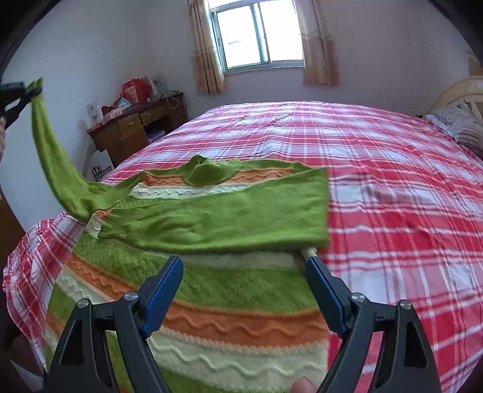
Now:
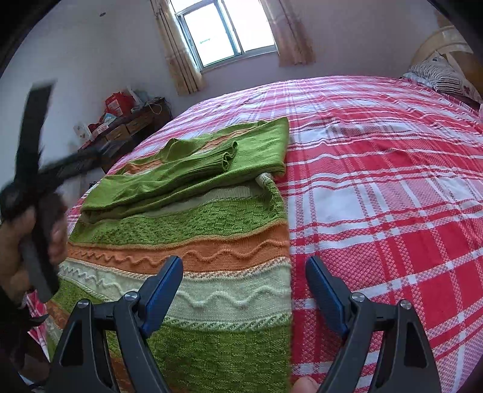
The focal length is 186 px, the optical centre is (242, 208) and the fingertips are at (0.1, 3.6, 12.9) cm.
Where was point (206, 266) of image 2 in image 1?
[255, 340]
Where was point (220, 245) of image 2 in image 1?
[268, 322]
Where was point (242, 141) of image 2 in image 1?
[282, 189]
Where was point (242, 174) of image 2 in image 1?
[290, 244]
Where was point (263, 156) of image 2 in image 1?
[308, 221]
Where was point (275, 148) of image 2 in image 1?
[319, 213]
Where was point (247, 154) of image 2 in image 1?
[290, 210]
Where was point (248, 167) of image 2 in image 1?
[295, 234]
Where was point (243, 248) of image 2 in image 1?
[289, 327]
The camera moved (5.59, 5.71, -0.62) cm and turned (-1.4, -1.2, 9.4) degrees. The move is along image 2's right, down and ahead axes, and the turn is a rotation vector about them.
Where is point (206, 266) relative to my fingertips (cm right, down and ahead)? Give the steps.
Same point in image 1: (255, 340)
Lens distortion: too large to triangulate
Depth by eye: about 12.9 cm
Right of the camera: about -2.6 cm
Down from the camera: about 4.2 cm
Offset = (right, down, depth) - fingertips = (-2.6, 4.2, 12.9) - (0.1, 3.6, 12.9) = (-2.7, 0.6, 0.0) cm
Between the fingers? maybe
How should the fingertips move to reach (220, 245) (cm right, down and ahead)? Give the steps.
Same point in image 1: (268, 322)
Lens distortion: too large to triangulate
Depth by eye: about 14.0 cm
Right of the camera = (x - centre x) * depth / focal length = (220 - 242) * 14.0 / 186 = -1.7 cm
Down from the camera = (y - centre y) * depth / focal length = (245 - 208) * 14.0 / 186 = 2.8 cm
Offset = (right, down, depth) - fingertips = (-1.7, 2.8, 14.0) - (0.1, 3.6, 12.9) = (-1.8, -0.8, 1.1) cm
Between the fingers? maybe
